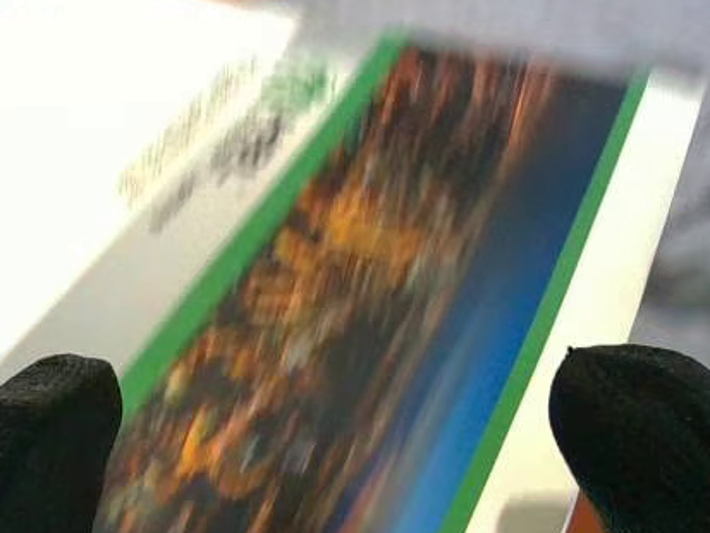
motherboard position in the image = motherboard not found
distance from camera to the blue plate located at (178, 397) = no blue plate visible
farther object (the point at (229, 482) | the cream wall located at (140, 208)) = no cream wall in view
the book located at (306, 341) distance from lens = 6.6 in
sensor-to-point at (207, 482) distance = 5.6 in
